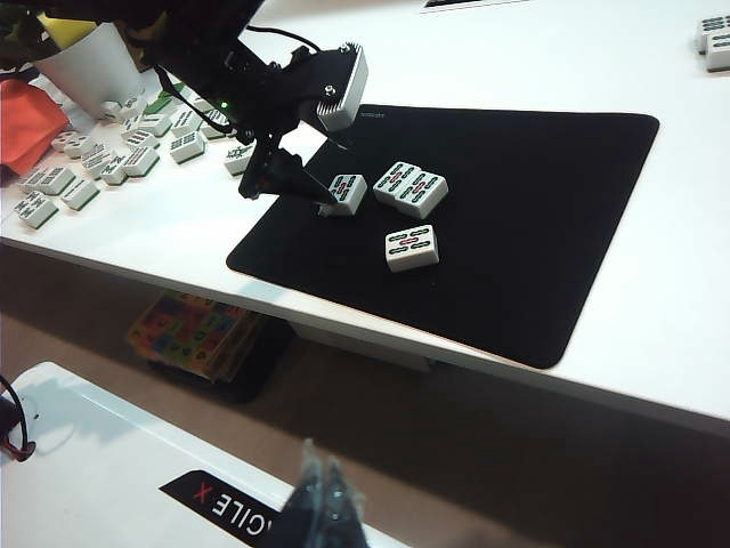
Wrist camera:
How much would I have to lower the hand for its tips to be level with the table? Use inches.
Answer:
The tool tip's height over the table is 10.1 inches.
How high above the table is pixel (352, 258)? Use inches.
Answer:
Measured up from the table, pixel (352, 258) is at 0.0 inches.
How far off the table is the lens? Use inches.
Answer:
The lens's height over the table is 13.5 inches.
